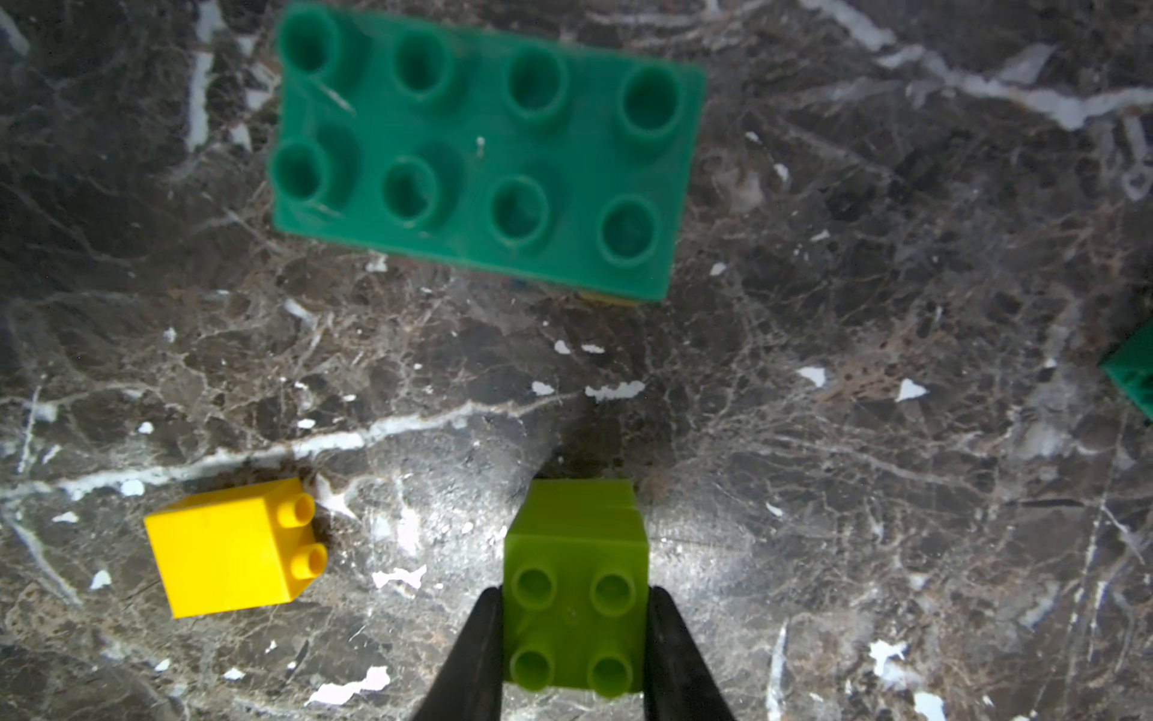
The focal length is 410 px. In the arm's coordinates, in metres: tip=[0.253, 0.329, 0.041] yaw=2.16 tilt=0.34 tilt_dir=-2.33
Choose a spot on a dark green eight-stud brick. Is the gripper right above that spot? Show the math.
Dark green eight-stud brick: at (487, 149)
Where the gripper would land: (572, 601)
Error right in the image ≈ -0.011 m
Error up in the image ≈ 0.086 m
Image right, in the arm's axes = (cos(yaw), sin(yaw)) = (cos(2.16), sin(2.16)) = (-0.556, 0.831)
Image up, in the arm's axes = (-sin(yaw), cos(yaw)) = (-0.831, -0.556)
Move = error right × image right + error up × image up = -0.011 × (-0.556, 0.831) + 0.086 × (-0.831, -0.556) = (-0.065, -0.057) m
New position = tip + move = (0.253, 0.329) + (-0.065, -0.057) = (0.188, 0.272) m
Length of the move = √((-0.065)² + (-0.057)²) = 0.086 m
Lined up (within 0.02 m)? 0.086 ≥ 0.02, so no
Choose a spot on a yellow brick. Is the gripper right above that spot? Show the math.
Yellow brick: at (231, 548)
Where the gripper would land: (572, 601)
Error right in the image ≈ -0.102 m
Error up in the image ≈ -0.003 m
Image right, in the arm's axes = (cos(yaw), sin(yaw)) = (cos(2.16), sin(2.16)) = (-0.556, 0.831)
Image up, in the arm's axes = (-sin(yaw), cos(yaw)) = (-0.831, -0.556)
Move = error right × image right + error up × image up = -0.102 × (-0.556, 0.831) + (-0.003) × (-0.831, -0.556) = (0.059, -0.083) m
New position = tip + move = (0.253, 0.329) + (0.059, -0.083) = (0.312, 0.246) m
Length of the move = √(0.059² + (-0.083)²) = 0.102 m
Lined up (within 0.02 m)? 0.102 ≥ 0.02, so no
